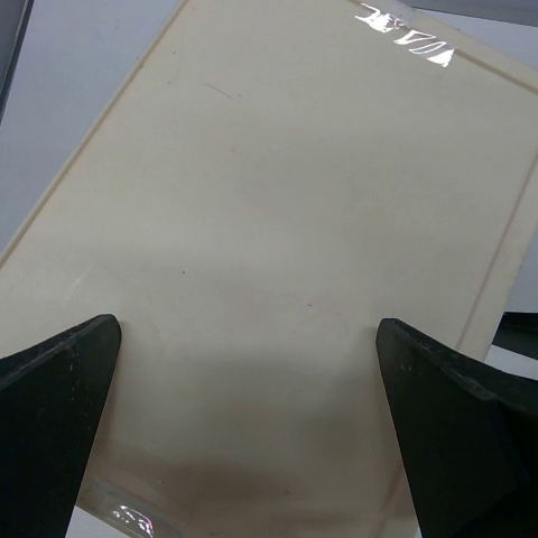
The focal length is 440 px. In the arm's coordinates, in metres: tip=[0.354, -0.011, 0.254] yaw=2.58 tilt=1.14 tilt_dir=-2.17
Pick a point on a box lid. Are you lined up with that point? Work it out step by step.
Box lid: pixel (269, 224)
Where the gripper would land, going straight down: (247, 327)
Gap right in the image ≈ 0.008 m
Gap up in the image ≈ 0.038 m
Image right, in the arm's axes = (cos(yaw), sin(yaw)) = (cos(2.58), sin(2.58)) = (-0.846, 0.533)
Image up, in the arm's axes = (-sin(yaw), cos(yaw)) = (-0.533, -0.846)
Move = gap right × image right + gap up × image up = 0.008 × (-0.846, 0.533) + 0.038 × (-0.533, -0.846) = (-0.027, -0.028) m
Target = tip + move = (0.354, -0.011) + (-0.027, -0.028) = (0.327, -0.039) m
Distance to move = √((-0.027)² + (-0.028)²) = 0.039 m
Lined up (within 0.02 m)? 0.039 ≥ 0.02, so no
